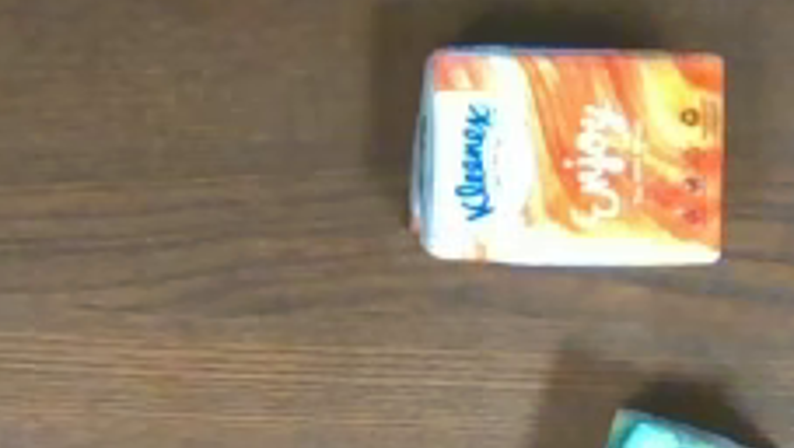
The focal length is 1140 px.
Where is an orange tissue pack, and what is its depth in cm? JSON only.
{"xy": [564, 138], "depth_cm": 29.0}
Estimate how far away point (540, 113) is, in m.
0.291
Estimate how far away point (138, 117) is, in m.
0.317
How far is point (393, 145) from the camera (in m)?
0.316
